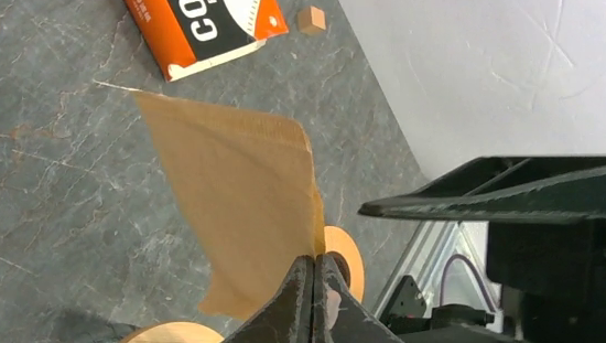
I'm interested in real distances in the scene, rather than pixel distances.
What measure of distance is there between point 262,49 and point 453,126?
0.351 m

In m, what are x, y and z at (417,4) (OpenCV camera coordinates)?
(0.162, -0.234, 0.683)

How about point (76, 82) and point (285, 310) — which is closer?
point (285, 310)

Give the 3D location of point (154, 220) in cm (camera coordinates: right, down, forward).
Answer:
(-13.2, 4.4, 42.6)

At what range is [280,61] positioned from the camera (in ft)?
1.920

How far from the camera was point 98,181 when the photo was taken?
0.397m

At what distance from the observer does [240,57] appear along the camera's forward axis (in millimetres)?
537

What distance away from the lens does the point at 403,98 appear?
0.760 meters

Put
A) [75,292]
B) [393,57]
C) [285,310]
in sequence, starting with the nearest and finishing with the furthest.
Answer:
[285,310] → [75,292] → [393,57]

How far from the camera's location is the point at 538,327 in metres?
0.208

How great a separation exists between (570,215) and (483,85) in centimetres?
57.7

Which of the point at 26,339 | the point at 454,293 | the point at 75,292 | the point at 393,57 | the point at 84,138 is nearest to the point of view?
the point at 26,339

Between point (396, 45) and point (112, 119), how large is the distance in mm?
462

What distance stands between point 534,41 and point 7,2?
1.943 feet

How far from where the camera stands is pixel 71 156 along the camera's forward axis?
385 millimetres

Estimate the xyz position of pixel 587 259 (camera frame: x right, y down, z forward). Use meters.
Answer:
(0.114, 0.035, 0.184)

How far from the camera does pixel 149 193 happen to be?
1.404ft

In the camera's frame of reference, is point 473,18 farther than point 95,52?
Yes

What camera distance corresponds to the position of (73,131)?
15.37 inches

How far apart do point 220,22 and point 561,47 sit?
44.8 cm

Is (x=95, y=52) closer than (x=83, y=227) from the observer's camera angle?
No

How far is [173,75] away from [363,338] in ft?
1.348

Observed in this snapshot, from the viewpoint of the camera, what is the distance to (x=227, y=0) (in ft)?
1.501
